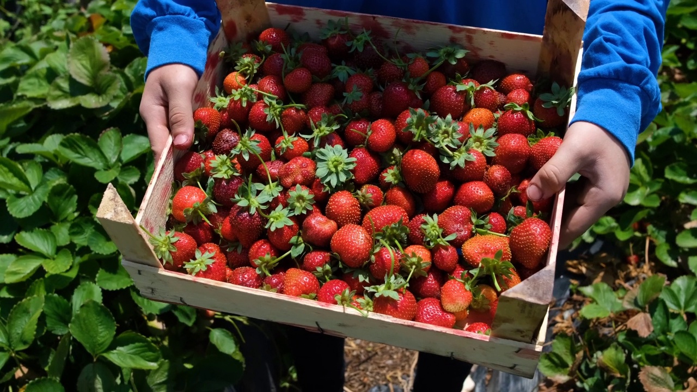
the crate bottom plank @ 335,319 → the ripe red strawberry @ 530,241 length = 0.18 m.
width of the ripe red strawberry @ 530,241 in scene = 0.03 m.
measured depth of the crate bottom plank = 0.74 m.
